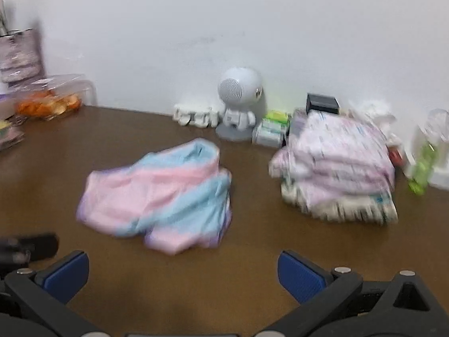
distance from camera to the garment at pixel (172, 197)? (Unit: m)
0.348 metres
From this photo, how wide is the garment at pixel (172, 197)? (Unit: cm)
17.8 centimetres
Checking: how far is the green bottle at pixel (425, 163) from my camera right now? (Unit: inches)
14.2 inches
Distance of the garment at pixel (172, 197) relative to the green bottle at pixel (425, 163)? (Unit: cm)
39.7 centimetres
